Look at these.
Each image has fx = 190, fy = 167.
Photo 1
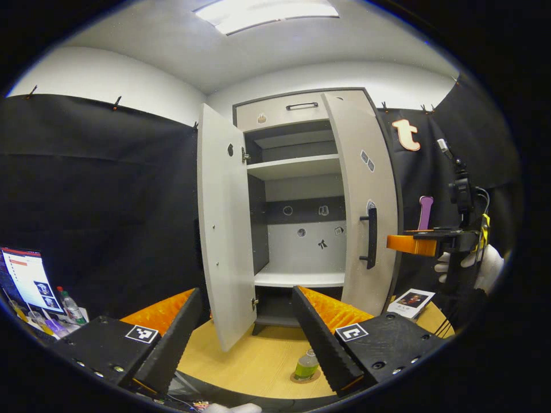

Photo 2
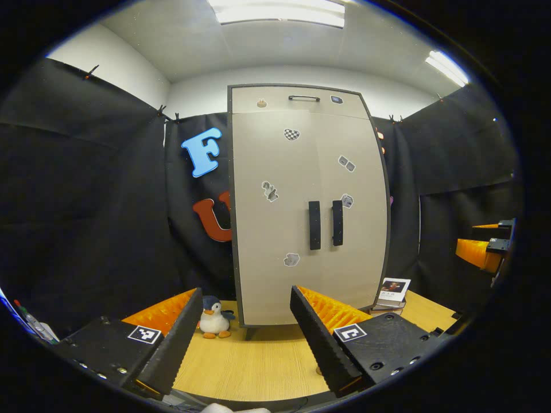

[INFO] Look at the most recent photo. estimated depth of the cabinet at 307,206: 490 millimeters.
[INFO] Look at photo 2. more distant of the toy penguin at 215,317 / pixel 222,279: Pixel 222,279.
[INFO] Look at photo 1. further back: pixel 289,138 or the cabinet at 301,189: The cabinet at 301,189.
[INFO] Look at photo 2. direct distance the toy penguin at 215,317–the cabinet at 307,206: 609 millimeters.
